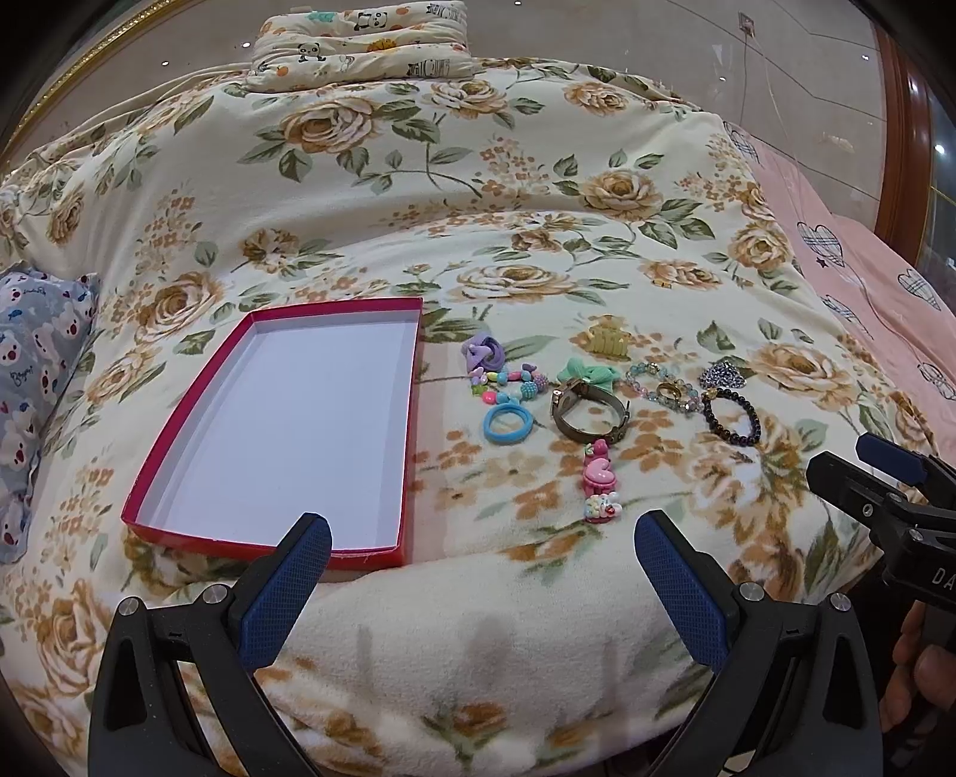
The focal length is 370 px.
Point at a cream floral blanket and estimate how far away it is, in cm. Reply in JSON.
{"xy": [562, 208], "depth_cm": 66.9}
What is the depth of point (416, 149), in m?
0.544
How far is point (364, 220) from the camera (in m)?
0.569
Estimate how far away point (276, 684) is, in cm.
12.7
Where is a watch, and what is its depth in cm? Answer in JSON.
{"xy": [575, 389], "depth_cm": 29.7}
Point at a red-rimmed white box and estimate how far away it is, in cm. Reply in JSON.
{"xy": [297, 419], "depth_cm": 28.0}
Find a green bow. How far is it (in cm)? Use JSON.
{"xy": [602, 376], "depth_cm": 30.4}
